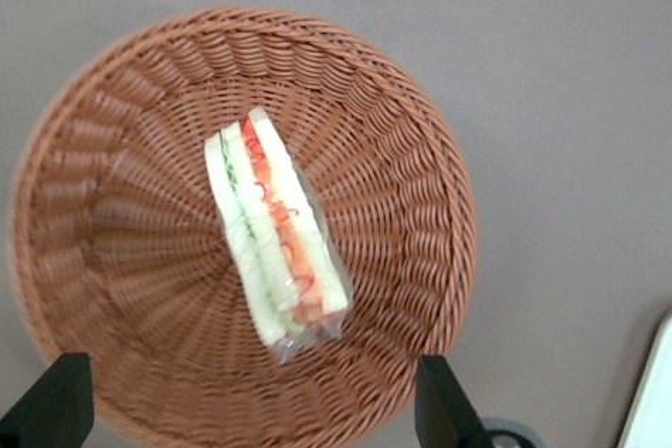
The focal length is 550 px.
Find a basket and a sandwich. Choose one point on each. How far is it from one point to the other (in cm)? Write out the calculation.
Basket: pixel (125, 251), depth ≈ 38.5 cm
Sandwich: pixel (274, 238), depth ≈ 29.2 cm
Gap in the image plane ≈ 11.0 cm
Depth gap = 38.5 − 29.2 = 9.3 cm
Straight-line distance = √(gap in the image plane² + depth gap²) = √(11.0² + 9.3²) = 14.4 cm
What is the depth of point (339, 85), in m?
0.361
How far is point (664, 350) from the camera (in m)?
0.404
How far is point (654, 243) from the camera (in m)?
0.403
